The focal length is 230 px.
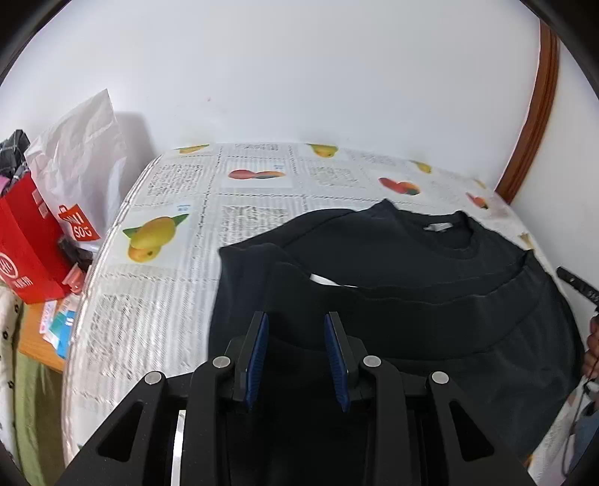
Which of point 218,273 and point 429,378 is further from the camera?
point 218,273

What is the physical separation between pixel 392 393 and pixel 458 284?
21.0 centimetres

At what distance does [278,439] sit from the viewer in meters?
0.102

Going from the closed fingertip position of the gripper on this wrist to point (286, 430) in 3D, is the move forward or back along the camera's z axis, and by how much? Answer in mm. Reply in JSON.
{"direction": "back", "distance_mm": 25}

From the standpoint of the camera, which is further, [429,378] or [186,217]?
[186,217]

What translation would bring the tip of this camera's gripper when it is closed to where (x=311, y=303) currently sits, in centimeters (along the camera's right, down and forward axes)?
(1.0, -0.7, 1.1)

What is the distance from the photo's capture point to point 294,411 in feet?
0.372

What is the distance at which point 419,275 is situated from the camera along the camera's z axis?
212 millimetres

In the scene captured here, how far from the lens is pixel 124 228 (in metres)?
0.218

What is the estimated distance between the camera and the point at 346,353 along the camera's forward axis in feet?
0.265

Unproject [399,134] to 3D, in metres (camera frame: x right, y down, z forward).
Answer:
(0.228, -0.273, 0.414)

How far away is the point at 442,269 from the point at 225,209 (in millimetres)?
260

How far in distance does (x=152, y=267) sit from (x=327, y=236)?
176 millimetres

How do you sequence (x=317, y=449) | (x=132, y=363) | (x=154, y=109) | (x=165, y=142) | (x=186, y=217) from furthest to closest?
(x=165, y=142)
(x=154, y=109)
(x=186, y=217)
(x=132, y=363)
(x=317, y=449)

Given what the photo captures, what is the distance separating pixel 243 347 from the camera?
8.5 cm

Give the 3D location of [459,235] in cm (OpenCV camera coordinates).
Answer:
(23.7, -3.4, 26.9)

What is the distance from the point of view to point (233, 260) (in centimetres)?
16.6

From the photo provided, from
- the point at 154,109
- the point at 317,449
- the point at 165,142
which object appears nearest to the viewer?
the point at 317,449

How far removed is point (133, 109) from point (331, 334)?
19.20 inches

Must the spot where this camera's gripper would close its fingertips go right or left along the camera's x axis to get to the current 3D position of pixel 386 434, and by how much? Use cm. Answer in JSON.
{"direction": "right", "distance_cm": 2.4}

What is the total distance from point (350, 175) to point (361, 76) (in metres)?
0.209

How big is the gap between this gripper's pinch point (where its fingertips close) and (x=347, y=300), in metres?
0.040

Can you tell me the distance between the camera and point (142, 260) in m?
0.194

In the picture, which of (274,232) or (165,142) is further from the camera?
(165,142)

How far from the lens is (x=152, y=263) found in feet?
0.640

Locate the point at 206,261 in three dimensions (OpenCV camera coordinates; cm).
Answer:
(-8.6, 0.3, 21.1)

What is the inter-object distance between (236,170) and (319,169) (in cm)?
13.2
